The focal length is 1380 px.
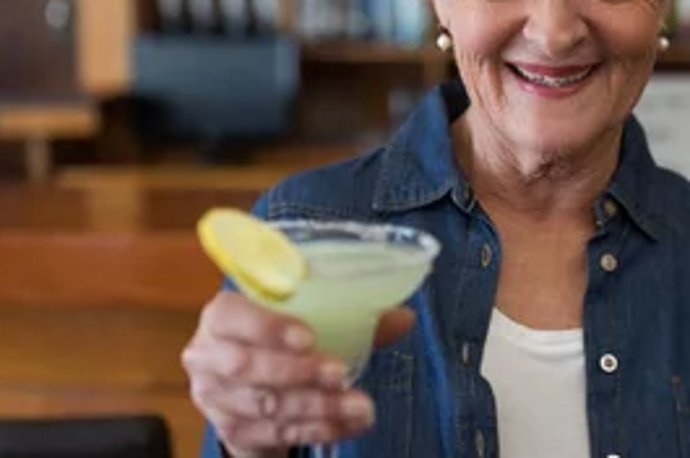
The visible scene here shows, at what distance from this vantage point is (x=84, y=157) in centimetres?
478

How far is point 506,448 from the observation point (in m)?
1.21

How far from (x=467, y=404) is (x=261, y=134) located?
3586 mm

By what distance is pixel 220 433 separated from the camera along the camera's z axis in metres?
1.06

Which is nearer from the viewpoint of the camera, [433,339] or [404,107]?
[433,339]

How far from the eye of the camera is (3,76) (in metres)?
6.30

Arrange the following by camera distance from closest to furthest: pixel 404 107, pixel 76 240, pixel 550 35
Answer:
pixel 550 35
pixel 76 240
pixel 404 107

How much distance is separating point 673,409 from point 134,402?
1257 millimetres

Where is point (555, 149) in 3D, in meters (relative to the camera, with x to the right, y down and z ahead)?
(0.18, -0.07, 1.19)

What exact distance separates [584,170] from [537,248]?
0.08m

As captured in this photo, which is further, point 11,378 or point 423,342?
point 11,378

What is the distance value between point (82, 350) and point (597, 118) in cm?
132

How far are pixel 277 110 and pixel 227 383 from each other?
3.72 metres

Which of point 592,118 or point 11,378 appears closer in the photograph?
point 592,118

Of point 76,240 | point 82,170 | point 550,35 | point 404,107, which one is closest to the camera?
point 550,35

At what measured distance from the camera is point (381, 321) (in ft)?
3.56

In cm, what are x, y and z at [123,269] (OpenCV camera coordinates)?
(-33, 6, 210)

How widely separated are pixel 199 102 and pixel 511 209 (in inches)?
139

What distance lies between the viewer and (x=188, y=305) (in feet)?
6.94

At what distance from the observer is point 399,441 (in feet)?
4.00

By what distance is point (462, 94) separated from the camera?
4.56ft

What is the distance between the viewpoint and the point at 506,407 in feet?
4.00

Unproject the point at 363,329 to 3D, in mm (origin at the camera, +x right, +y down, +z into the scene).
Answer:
(14, 76, 1063)
